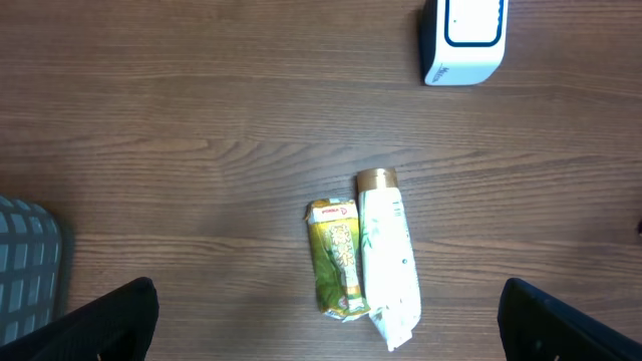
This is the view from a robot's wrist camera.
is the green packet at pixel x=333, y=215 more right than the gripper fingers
Yes

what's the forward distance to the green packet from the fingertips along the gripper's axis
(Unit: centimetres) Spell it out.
Twenty-five centimetres

